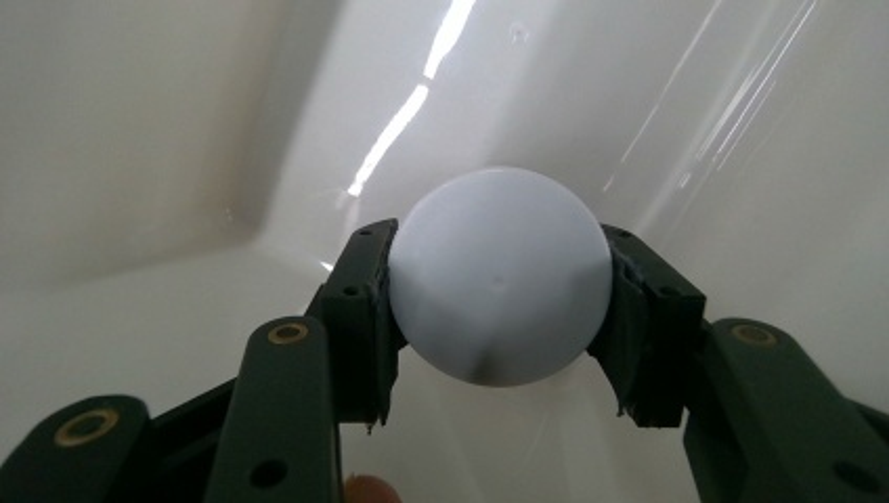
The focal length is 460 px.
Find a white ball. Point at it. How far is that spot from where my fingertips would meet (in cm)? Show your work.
Where the fingertips would meet: at (483, 281), depth ≈ 11.4 cm
White ball: at (500, 275), depth ≈ 8.9 cm
Forward = object depth - fingertip depth = 8.9 - 11.4 = -2.5 cm
Right of the fingertips ≈ 0.1 cm
Down from the fingertips ≈ -0.3 cm
Distance = √(forward² + right² + down²) = √((-2.5)² + 0.1² + (-0.3)²) = 2.5 cm
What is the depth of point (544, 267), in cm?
8.8
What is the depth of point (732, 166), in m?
0.147
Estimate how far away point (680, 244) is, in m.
0.156
